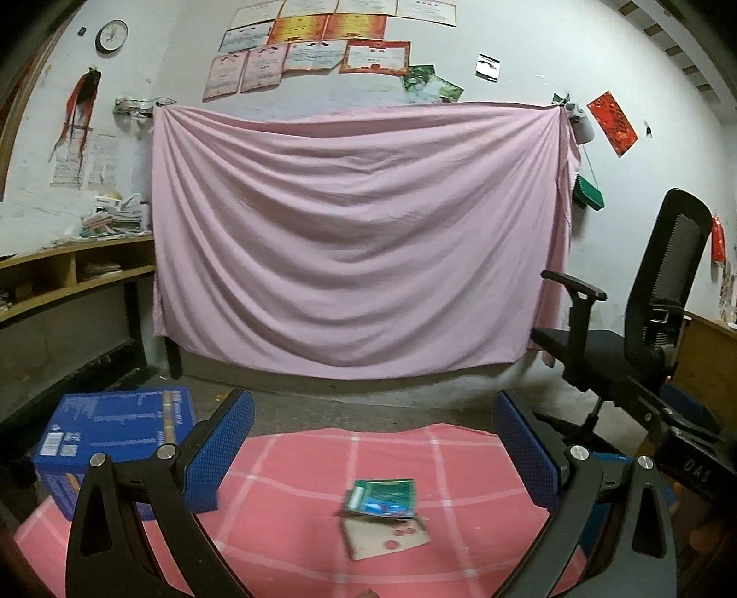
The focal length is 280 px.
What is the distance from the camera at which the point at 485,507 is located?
0.733 feet

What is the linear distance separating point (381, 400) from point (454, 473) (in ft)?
3.020

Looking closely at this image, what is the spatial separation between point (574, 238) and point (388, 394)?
1.072 metres

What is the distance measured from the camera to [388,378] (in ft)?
3.755

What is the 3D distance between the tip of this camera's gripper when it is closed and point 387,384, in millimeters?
1061

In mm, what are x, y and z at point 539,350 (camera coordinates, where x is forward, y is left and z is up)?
(1081, -749, -174)

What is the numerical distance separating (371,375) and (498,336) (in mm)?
538

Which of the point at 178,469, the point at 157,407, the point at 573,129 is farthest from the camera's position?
the point at 573,129

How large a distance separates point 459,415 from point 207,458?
4.072ft

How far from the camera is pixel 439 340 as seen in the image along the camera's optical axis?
3.491 ft

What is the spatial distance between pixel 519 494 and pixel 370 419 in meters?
0.909

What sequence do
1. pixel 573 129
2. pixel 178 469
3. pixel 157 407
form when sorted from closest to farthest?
1. pixel 178 469
2. pixel 157 407
3. pixel 573 129

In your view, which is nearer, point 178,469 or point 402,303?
point 178,469

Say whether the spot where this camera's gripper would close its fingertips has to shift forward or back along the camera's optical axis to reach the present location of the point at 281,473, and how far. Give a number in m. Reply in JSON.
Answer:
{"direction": "forward", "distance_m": 0.128}

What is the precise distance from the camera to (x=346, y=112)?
0.852 m

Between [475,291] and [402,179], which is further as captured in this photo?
[475,291]

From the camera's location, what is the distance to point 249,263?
964 mm

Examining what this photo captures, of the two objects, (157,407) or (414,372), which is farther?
(414,372)

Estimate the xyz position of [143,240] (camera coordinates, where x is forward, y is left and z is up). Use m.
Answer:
(0.794, 0.863, 0.267)

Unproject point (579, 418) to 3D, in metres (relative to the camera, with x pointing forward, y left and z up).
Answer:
(1.048, -1.042, -0.535)

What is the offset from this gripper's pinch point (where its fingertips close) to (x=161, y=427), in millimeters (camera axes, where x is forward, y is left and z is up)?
(60, 191, -72)

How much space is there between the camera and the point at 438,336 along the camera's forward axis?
1.063 m

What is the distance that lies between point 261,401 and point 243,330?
333 millimetres

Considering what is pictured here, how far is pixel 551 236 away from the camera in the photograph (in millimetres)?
949

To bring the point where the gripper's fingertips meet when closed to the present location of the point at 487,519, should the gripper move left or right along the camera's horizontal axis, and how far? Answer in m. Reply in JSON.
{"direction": "right", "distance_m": 0.117}

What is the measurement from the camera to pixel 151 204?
83.8cm

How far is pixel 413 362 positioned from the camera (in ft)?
3.559
